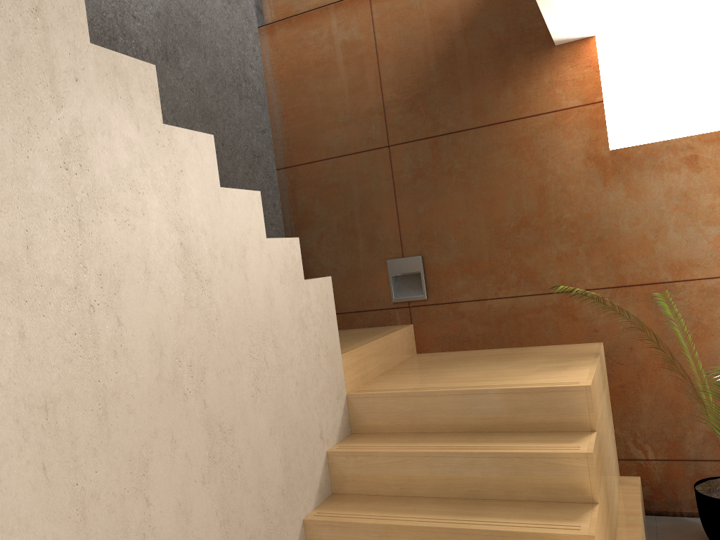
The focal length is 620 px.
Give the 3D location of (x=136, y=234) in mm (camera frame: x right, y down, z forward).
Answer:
(-629, -100, 1753)

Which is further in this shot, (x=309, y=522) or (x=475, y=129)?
(x=475, y=129)

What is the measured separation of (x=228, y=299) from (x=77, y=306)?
617 millimetres

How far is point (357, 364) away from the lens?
9.76 feet

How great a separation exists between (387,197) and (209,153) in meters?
1.79

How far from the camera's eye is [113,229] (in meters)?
1.68

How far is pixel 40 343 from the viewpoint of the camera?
144 centimetres

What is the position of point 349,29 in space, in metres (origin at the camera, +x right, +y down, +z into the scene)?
(-0.07, -1.46, 3.79)

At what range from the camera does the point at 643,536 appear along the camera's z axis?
2.84m

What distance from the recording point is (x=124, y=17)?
9.67ft

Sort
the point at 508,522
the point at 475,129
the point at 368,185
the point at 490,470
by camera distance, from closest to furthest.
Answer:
the point at 508,522
the point at 490,470
the point at 475,129
the point at 368,185

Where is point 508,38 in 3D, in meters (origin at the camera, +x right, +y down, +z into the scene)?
(0.81, -1.27, 3.42)

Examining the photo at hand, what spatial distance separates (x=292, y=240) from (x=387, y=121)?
148cm

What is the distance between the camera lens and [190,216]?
1976 millimetres

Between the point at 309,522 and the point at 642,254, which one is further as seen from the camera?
the point at 642,254

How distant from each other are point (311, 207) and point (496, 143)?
4.00 ft

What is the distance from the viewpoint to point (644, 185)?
126 inches

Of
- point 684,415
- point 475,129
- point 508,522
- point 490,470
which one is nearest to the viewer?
point 508,522

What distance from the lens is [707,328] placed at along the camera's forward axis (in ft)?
10.2

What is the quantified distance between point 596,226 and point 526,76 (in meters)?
0.89

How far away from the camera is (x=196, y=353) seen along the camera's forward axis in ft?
6.33

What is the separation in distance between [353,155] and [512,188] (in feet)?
3.27

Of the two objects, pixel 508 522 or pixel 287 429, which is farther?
pixel 287 429
